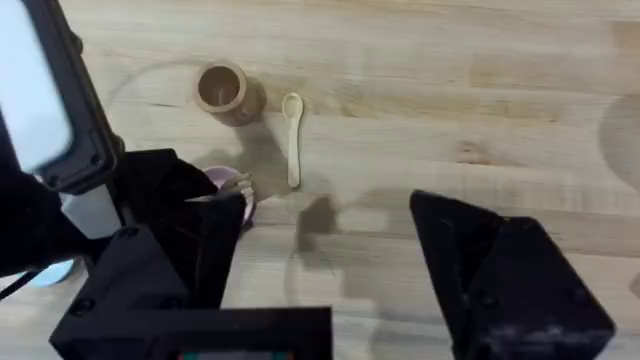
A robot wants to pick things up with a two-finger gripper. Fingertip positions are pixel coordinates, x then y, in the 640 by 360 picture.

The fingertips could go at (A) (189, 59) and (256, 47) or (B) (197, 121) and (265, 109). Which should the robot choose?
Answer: B

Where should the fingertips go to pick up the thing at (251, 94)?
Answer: [[201, 121], [255, 73]]

